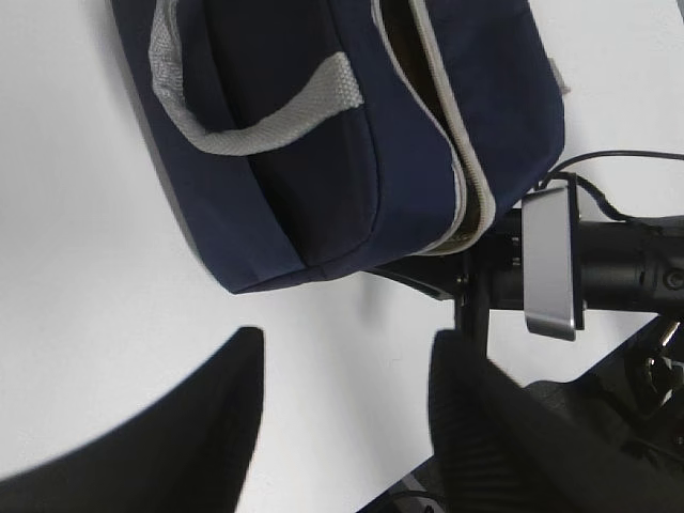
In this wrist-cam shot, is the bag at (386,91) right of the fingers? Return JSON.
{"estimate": true}
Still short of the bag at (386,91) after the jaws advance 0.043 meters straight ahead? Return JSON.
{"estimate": true}
